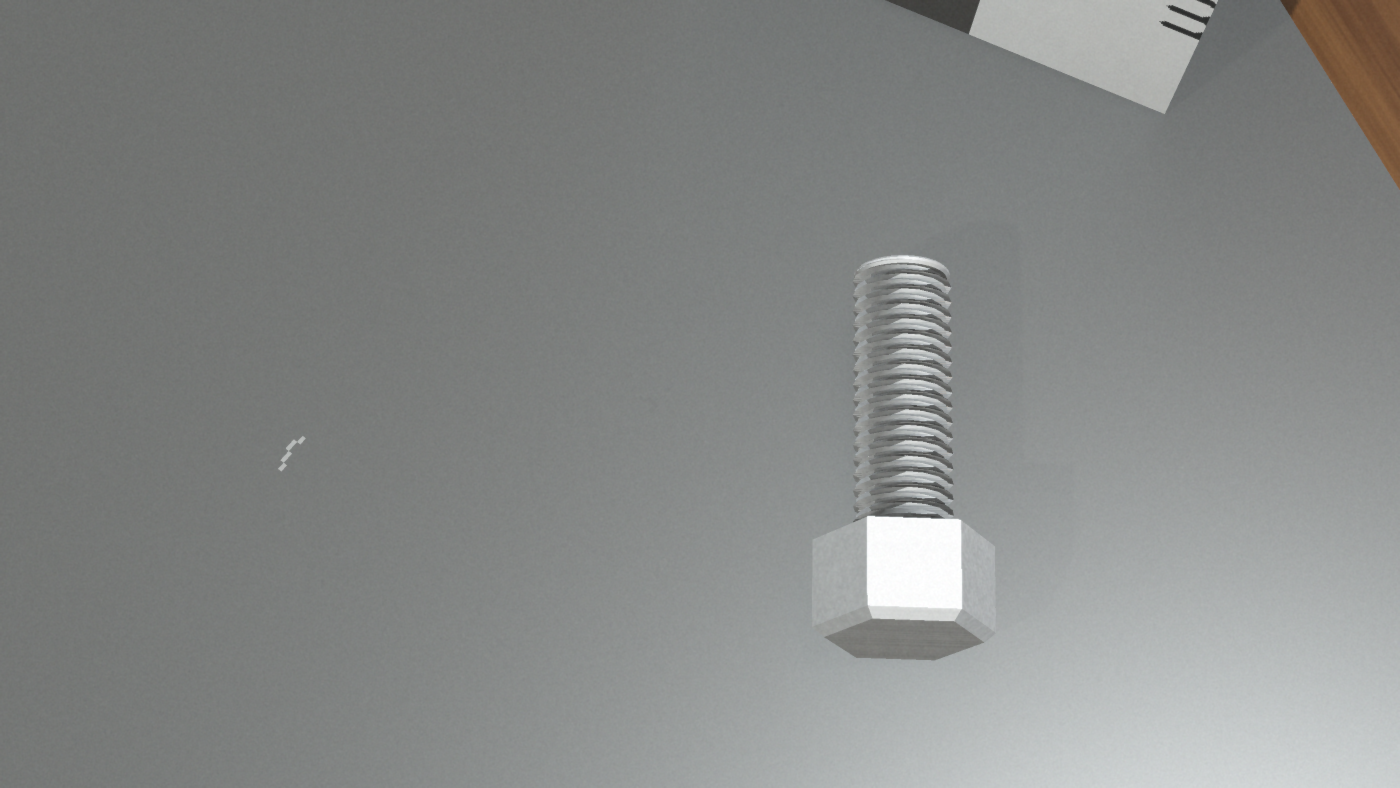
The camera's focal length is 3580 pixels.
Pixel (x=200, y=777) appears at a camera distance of 55 centimeters.
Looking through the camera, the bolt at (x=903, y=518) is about 55 centimeters away.
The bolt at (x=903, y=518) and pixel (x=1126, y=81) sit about 10 centimeters from each other.
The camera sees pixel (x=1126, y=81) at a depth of 60 centimeters.
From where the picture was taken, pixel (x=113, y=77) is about 59 centimeters away.
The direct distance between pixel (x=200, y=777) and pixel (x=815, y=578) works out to 10 centimeters.
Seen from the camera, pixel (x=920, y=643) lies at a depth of 56 centimeters.
